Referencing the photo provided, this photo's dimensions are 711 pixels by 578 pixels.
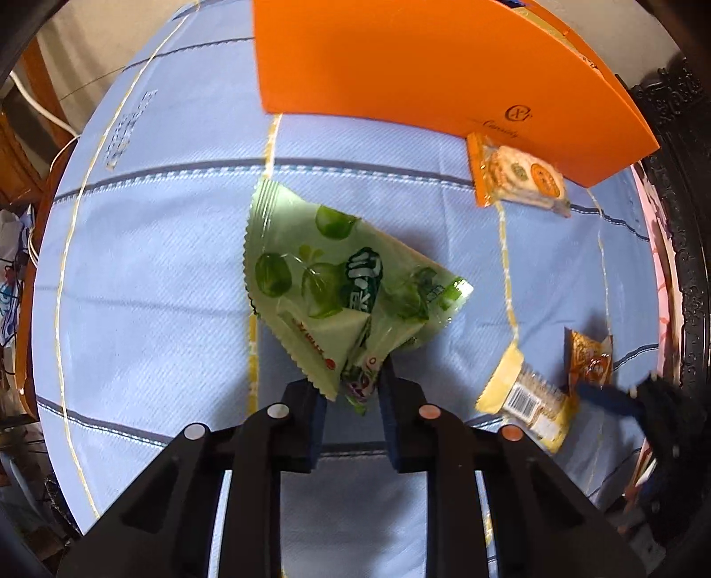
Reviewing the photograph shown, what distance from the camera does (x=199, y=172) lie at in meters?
0.13

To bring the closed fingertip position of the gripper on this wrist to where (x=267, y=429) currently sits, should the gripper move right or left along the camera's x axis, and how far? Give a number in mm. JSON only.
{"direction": "left", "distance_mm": 23}

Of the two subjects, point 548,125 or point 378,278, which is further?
point 548,125

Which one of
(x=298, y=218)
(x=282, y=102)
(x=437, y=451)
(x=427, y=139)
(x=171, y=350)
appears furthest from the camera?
(x=427, y=139)

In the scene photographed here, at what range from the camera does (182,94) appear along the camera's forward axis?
0.14m

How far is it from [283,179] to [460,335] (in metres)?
0.13

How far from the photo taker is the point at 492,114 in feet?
0.45

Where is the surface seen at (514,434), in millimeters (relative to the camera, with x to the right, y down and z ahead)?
(48, 41, 62)

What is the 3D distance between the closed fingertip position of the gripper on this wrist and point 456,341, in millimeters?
61

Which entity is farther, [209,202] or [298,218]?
[209,202]

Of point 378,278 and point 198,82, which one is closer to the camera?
point 378,278

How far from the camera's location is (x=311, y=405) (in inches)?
3.16

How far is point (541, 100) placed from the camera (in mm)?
110

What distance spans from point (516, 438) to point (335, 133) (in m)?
0.18

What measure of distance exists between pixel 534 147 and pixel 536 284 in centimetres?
11.2

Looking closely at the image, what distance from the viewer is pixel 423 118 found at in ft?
0.50

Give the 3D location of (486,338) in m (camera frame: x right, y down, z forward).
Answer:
(0.081, 0.027, 0.149)

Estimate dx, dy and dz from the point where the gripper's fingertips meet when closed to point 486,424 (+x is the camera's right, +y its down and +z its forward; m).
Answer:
(0.084, 0.047, 0.010)

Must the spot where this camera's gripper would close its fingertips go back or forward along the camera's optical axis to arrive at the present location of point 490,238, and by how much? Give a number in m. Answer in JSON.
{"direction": "forward", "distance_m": 0.029}

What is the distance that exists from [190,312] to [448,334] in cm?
13.9

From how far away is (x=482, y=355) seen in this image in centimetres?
14.7

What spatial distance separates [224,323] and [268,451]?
0.08m

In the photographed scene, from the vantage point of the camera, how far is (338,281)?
0.10 metres

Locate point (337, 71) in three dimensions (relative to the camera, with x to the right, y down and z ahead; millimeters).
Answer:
(-8, -125, 116)

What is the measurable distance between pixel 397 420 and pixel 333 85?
171 mm

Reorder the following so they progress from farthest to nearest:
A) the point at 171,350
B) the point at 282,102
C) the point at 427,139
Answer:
the point at 427,139
the point at 282,102
the point at 171,350

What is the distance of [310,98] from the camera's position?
137mm
